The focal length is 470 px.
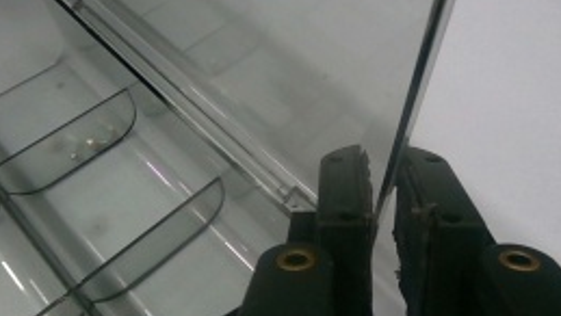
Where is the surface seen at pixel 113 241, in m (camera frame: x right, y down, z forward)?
(-0.063, 0.032, 0.188)

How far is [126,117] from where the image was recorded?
0.724 ft

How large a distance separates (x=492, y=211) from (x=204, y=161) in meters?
0.12

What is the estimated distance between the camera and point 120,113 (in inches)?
8.73

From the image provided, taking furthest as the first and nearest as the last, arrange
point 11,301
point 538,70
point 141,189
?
point 538,70 > point 141,189 > point 11,301

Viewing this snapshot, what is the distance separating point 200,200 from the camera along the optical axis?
0.17m

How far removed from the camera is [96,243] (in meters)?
0.19

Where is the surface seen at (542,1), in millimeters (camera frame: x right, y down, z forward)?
(156, -94, 266)

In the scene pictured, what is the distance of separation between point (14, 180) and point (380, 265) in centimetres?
15.2

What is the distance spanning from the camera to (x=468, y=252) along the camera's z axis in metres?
0.07

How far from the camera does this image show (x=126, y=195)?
7.82 inches

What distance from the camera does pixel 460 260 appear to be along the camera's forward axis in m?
0.07

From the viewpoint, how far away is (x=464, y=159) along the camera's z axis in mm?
206

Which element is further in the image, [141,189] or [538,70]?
[538,70]

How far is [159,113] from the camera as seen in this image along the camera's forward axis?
0.22 metres

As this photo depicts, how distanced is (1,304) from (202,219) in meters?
0.07

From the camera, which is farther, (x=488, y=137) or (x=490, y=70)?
(x=490, y=70)

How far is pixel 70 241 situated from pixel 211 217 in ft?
0.17

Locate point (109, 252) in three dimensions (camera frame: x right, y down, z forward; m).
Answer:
(-0.064, 0.036, 0.185)

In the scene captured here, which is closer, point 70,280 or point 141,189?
point 70,280

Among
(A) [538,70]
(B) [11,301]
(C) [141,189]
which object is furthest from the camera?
(A) [538,70]

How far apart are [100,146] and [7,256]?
55 mm

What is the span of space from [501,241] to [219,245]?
0.11 meters
